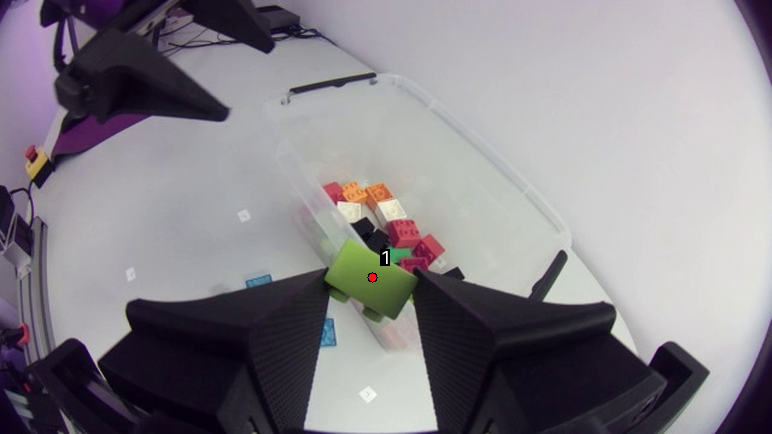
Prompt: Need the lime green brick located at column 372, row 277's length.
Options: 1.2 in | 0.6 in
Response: 1.2 in

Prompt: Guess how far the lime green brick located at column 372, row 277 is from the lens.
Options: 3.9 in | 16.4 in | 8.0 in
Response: 3.9 in

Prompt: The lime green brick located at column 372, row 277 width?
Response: 0.8 in

